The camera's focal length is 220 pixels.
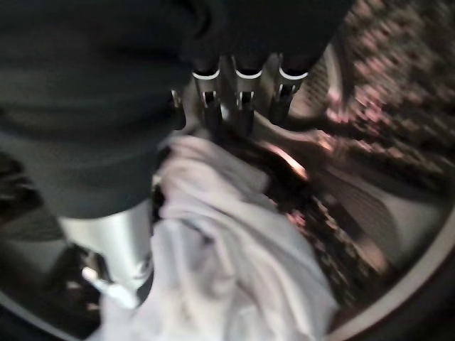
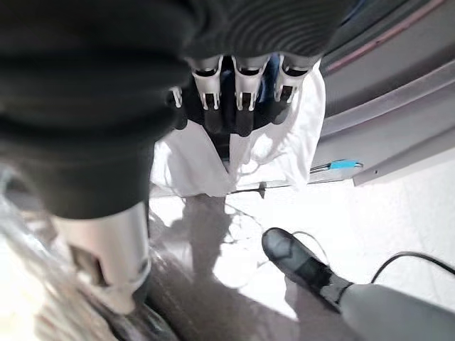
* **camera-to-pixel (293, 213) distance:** 61.0 cm.
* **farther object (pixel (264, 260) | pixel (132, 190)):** Pixel (264, 260).
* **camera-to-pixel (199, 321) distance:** 56.9 cm.
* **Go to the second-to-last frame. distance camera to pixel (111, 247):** 8.8 cm.
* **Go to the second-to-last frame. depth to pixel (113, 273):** 10.3 cm.
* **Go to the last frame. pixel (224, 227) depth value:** 60.9 cm.
